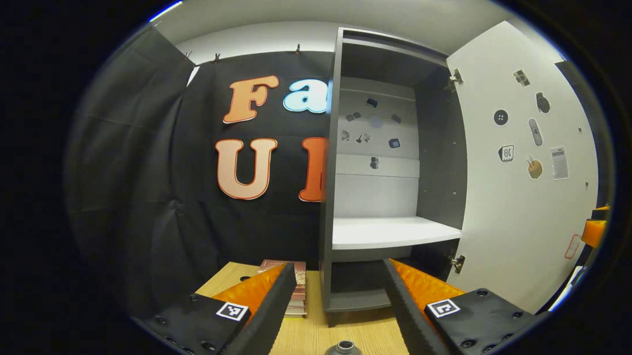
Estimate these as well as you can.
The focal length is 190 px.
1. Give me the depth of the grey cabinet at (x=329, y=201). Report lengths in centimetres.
32.3 cm
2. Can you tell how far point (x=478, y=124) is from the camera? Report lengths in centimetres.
29.4 cm
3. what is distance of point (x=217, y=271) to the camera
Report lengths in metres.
0.773 m
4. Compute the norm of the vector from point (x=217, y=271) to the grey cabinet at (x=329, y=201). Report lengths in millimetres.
895 mm
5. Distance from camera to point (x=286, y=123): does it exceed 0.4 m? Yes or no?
Yes
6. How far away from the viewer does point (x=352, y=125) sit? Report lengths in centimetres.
61.8 cm
